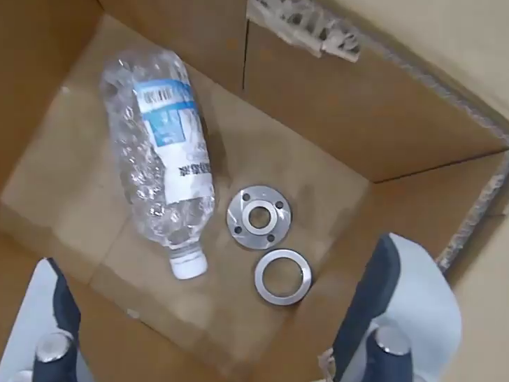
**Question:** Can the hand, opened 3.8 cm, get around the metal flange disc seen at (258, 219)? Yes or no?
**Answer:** No.

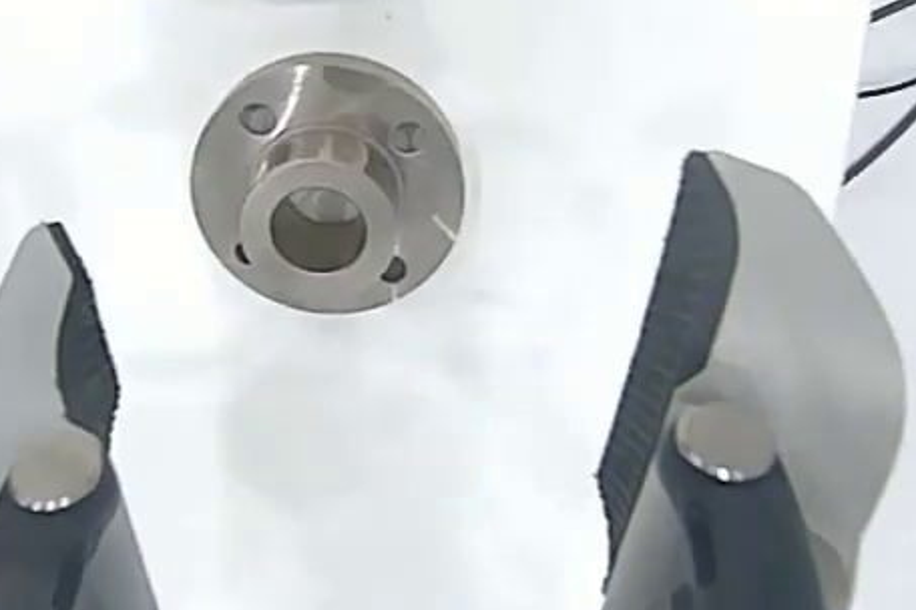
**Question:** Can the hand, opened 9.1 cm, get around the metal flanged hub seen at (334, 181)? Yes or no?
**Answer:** Yes.

